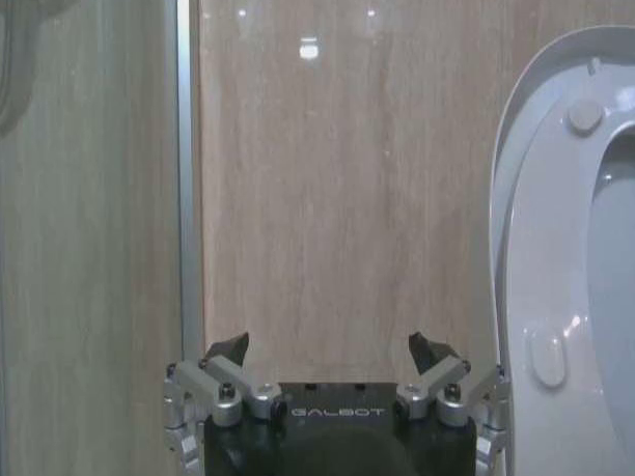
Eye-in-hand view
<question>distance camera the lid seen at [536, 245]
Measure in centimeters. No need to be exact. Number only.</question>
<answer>34</answer>
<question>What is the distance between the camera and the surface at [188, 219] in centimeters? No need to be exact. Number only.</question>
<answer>62</answer>
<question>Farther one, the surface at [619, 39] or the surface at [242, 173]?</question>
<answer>surface at [242, 173]</answer>
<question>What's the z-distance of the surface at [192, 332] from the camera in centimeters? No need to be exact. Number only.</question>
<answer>62</answer>
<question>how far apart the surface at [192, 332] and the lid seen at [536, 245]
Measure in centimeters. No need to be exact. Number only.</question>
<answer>55</answer>
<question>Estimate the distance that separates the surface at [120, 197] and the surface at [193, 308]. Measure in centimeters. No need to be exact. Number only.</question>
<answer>20</answer>
